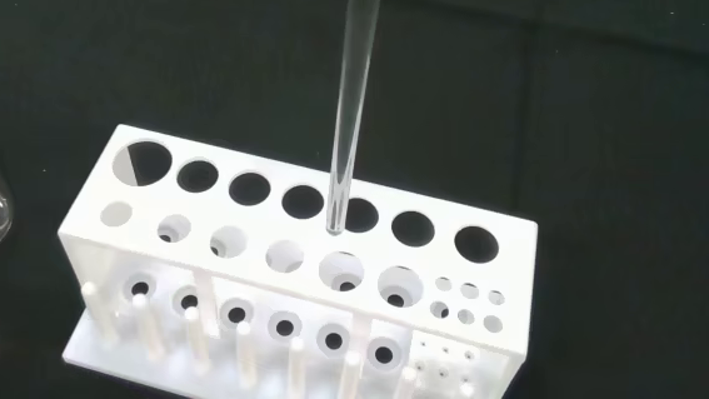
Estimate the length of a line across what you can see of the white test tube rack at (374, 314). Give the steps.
Real size ≈ 22.9 cm
Opposite edges: (60, 238), (525, 347)
Size in the image = √((525 − 60)² + (347 − 238)²) = 478 px
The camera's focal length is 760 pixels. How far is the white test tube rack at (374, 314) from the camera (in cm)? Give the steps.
Depth = focal length × real size / size in the image = 760 × 22.9 / 478 = 36.4 cm
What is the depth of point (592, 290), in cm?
46.7
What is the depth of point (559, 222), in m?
0.497
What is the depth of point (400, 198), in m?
0.397
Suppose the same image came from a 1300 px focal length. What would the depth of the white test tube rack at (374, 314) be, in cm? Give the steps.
Depth = focal length × real size / size in the image = 1300 × 22.9 / 478 = 62.3 cm
